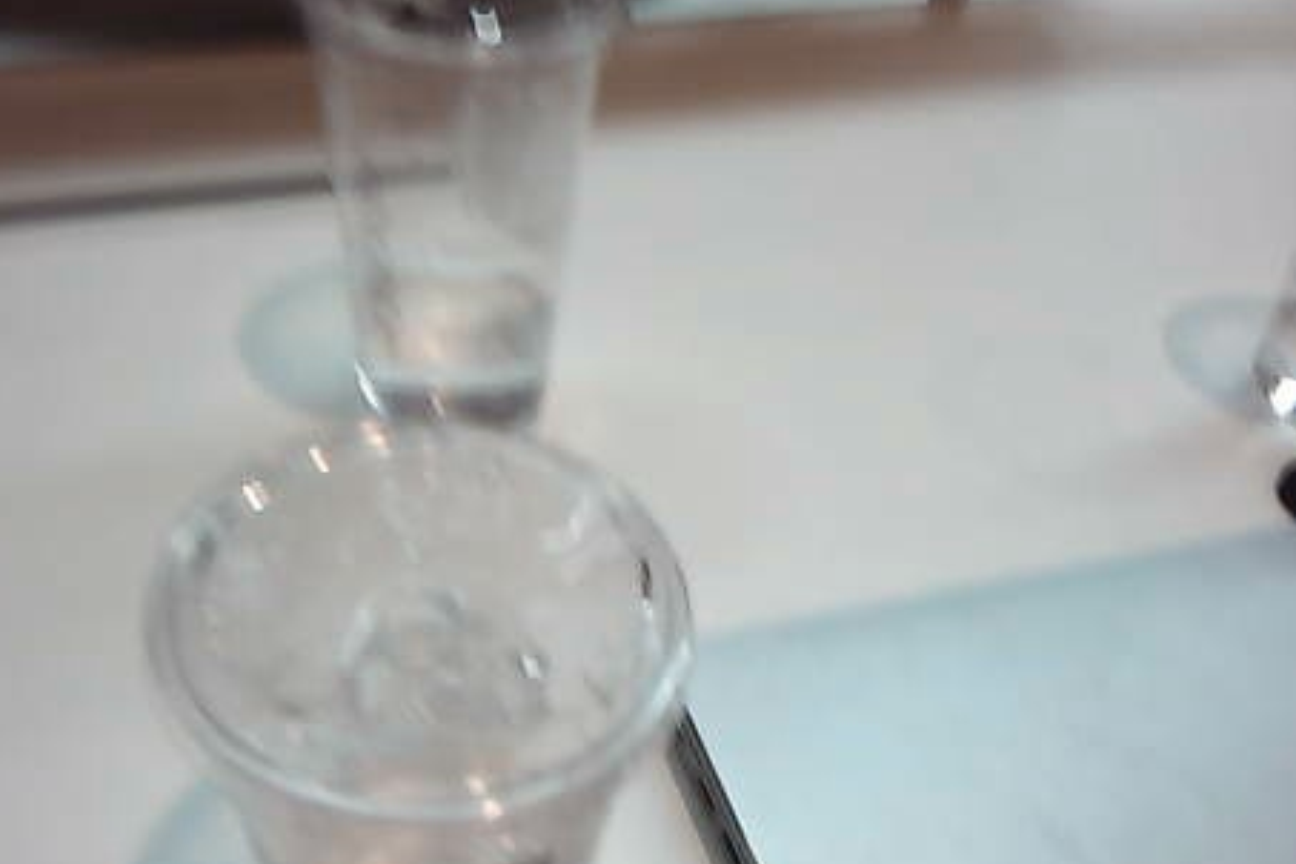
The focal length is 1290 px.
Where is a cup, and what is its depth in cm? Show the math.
Pixel: (424, 642)
Edges: (238, 812), (686, 602)
Size in pixels = sqrt((686 - 238)**2 + (812 - 602)**2) = 495 px
Real size ~ 8.4 cm
Distance from the camera = focal length * real size / size in pixels = 1290 * 8.4 / 495 = 21.9 cm
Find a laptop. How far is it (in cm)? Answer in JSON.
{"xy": [1097, 856], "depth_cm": 32.5}
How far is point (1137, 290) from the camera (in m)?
0.562
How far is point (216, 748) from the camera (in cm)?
20.1
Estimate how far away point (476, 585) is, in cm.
22.6
